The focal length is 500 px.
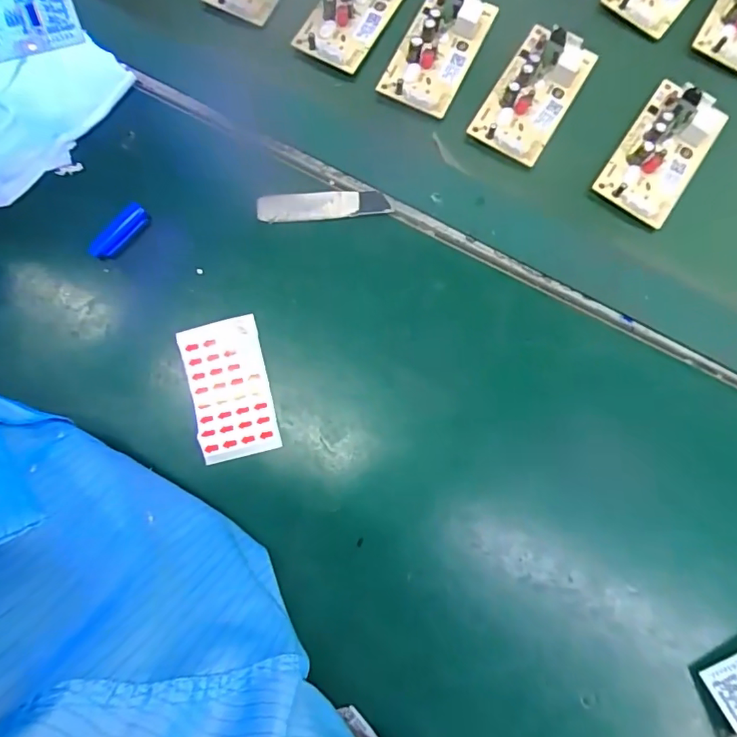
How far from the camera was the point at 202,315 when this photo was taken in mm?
355

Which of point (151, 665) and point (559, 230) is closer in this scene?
point (151, 665)

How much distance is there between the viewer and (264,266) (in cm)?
35.4

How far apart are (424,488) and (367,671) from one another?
0.375 feet

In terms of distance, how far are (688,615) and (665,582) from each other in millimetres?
21

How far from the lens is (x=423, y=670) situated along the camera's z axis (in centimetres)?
30.6

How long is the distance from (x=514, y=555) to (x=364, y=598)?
3.89 inches

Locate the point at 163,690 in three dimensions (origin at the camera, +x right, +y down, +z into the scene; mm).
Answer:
(-72, 113, 177)

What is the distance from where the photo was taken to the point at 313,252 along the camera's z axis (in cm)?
35.7

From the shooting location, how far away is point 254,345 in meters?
0.34

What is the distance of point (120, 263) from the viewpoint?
354 millimetres

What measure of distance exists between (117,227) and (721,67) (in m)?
0.47

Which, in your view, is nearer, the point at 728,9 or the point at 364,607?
the point at 364,607

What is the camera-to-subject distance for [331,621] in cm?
31.2

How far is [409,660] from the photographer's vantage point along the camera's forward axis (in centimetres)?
30.8

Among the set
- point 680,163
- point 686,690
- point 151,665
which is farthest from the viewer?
point 680,163

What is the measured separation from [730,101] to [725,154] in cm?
4.4

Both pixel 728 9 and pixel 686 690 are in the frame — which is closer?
pixel 686 690

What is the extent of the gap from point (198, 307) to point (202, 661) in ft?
0.75

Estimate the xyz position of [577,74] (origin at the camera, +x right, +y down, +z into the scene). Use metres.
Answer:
(0.158, -0.222, 0.379)

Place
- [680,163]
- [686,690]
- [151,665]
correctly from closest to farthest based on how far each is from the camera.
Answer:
[151,665]
[686,690]
[680,163]

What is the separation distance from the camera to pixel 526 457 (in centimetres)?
33.0

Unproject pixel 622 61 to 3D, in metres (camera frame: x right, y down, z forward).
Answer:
(0.196, -0.237, 0.387)
